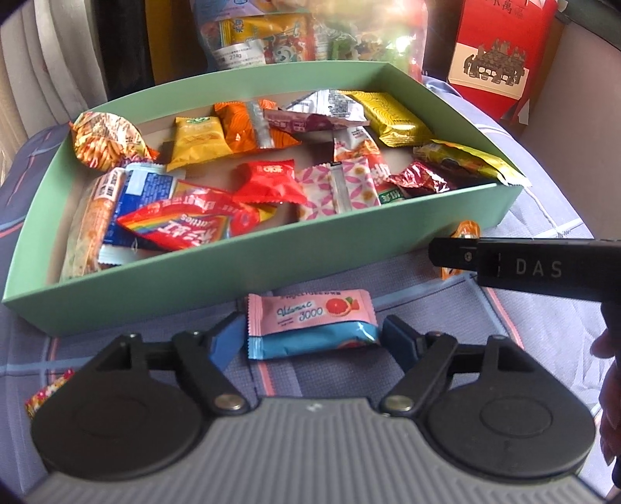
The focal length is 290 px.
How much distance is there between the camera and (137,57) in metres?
0.225

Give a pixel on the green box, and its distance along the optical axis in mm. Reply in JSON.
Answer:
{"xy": [248, 278], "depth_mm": 153}

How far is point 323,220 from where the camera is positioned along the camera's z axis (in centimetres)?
13.5

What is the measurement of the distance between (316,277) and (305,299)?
2.7 cm

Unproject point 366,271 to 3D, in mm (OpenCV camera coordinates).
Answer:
(35, 15, 187)

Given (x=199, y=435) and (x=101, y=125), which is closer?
(x=199, y=435)

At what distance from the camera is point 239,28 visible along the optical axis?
0.269 meters

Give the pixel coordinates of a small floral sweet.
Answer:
[46, 393]

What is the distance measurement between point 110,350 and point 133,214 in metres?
0.111

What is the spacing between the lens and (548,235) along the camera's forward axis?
217 millimetres

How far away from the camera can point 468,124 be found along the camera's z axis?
22.0cm

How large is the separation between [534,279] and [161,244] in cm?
18.6

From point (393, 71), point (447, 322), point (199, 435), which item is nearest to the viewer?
point (199, 435)

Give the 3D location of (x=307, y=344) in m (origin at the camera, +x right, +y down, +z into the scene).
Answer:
(-0.003, 0.049, 0.144)

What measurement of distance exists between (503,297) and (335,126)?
19.3 cm

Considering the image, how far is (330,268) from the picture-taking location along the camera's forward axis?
17.6cm

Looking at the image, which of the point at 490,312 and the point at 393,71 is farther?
the point at 393,71

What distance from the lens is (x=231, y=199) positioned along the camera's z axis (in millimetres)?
183

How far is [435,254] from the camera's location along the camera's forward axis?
0.569ft
